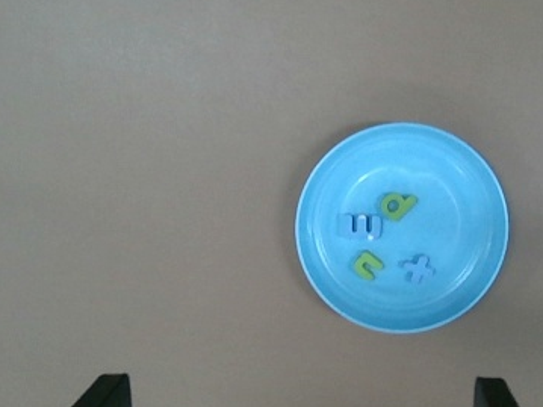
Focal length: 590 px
Quick check: the blue plate located at <403, 217> wider than 10 cm?
A. Yes B. No

A.

Tell me the distance between the camera and the blue plate located at <403, 217>.
A. 139.5 cm B. 217.9 cm C. 89.3 cm D. 57.2 cm

D.

